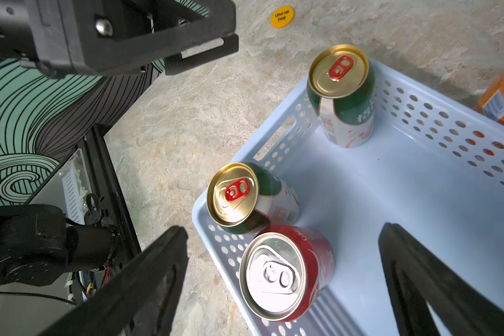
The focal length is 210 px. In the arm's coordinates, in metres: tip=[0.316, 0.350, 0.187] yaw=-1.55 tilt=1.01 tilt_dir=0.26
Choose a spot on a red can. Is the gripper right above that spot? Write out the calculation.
Red can: at (289, 263)
Going straight down, the gripper lands at: (315, 269)
Gap right in the picture: about -0.018 m
Gap up in the picture: about 0.003 m
Picture right, in the arm's axes = (cos(yaw), sin(yaw)) = (cos(-1.55), sin(-1.55)) = (0.021, -1.000)
Picture up, in the arm's axes = (-sin(yaw), cos(yaw)) = (1.000, 0.021)
Move = gap right * picture right + gap up * picture up = -0.018 * (0.021, -1.000) + 0.003 * (1.000, 0.021) = (0.003, 0.018) m
New position = tip + move = (0.316, 0.350) + (0.003, 0.018) = (0.319, 0.368) m
Distance to move = sqrt(0.003^2 + 0.018^2) = 0.018 m
Lined up (within 0.02 m)? 0.018 < 0.02, so yes
